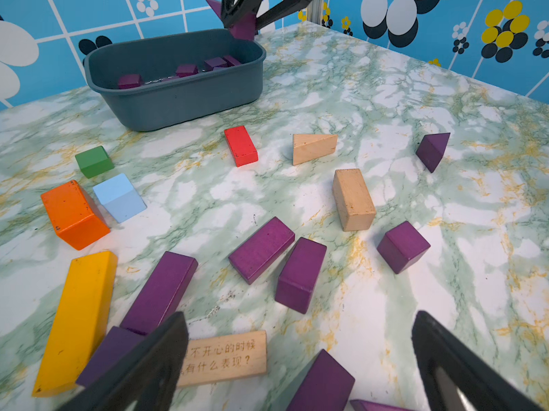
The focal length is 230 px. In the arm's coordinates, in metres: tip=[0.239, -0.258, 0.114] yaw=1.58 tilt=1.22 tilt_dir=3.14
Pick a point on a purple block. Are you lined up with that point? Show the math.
Purple block: pixel (253, 257)
Spot straight below the gripper: (290, 366)
Offset right in the image ~ -0.034 m
Offset up in the image ~ 0.074 m
Image right, in the arm's axes = (cos(yaw), sin(yaw)) = (cos(1.58), sin(1.58)) = (-0.009, 1.000)
Image up, in the arm's axes = (-sin(yaw), cos(yaw)) = (-1.000, -0.009)
Move = offset right * image right + offset up * image up = -0.034 * (-0.009, 1.000) + 0.074 * (-1.000, -0.009) = (-0.074, -0.035) m
New position = tip + move = (0.239, -0.258) + (-0.074, -0.035) = (0.165, -0.293) m
Length of the move = sqrt((-0.074)**2 + (-0.035)**2) = 0.082 m
Lined up (within 0.02 m)? 0.082 >= 0.02, so no
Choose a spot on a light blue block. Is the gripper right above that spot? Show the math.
Light blue block: pixel (118, 196)
Spot straight below the gripper: (290, 366)
Offset right in the image ~ -0.172 m
Offset up in the image ~ 0.124 m
Image right, in the arm's axes = (cos(yaw), sin(yaw)) = (cos(1.58), sin(1.58)) = (-0.009, 1.000)
Image up, in the arm's axes = (-sin(yaw), cos(yaw)) = (-1.000, -0.009)
Move = offset right * image right + offset up * image up = -0.172 * (-0.009, 1.000) + 0.124 * (-1.000, -0.009) = (-0.122, -0.173) m
New position = tip + move = (0.239, -0.258) + (-0.122, -0.173) = (0.117, -0.431) m
Length of the move = sqrt((-0.122)**2 + (-0.173)**2) = 0.212 m
Lined up (within 0.02 m)? 0.212 >= 0.02, so no
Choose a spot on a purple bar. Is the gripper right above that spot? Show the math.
Purple bar: pixel (301, 270)
Spot straight below the gripper: (290, 366)
Offset right in the image ~ 0.009 m
Offset up in the image ~ 0.062 m
Image right, in the arm's axes = (cos(yaw), sin(yaw)) = (cos(1.58), sin(1.58)) = (-0.009, 1.000)
Image up, in the arm's axes = (-sin(yaw), cos(yaw)) = (-1.000, -0.009)
Move = offset right * image right + offset up * image up = 0.009 * (-0.009, 1.000) + 0.062 * (-1.000, -0.009) = (-0.062, 0.008) m
New position = tip + move = (0.239, -0.258) + (-0.062, 0.008) = (0.177, -0.250) m
Length of the move = sqrt((-0.062)**2 + 0.008**2) = 0.063 m
Lined up (within 0.02 m)? 0.063 >= 0.02, so no
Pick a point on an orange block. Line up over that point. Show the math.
Orange block: pixel (77, 220)
Spot straight below the gripper: (290, 366)
Offset right in the image ~ -0.195 m
Offset up in the image ~ 0.097 m
Image right, in the arm's axes = (cos(yaw), sin(yaw)) = (cos(1.58), sin(1.58)) = (-0.009, 1.000)
Image up, in the arm's axes = (-sin(yaw), cos(yaw)) = (-1.000, -0.009)
Move = offset right * image right + offset up * image up = -0.195 * (-0.009, 1.000) + 0.097 * (-1.000, -0.009) = (-0.095, -0.196) m
New position = tip + move = (0.239, -0.258) + (-0.095, -0.196) = (0.144, -0.454) m
Length of the move = sqrt((-0.095)**2 + (-0.196)**2) = 0.218 m
Lined up before the move (within 0.02 m)? 0.218 >= 0.02, so no
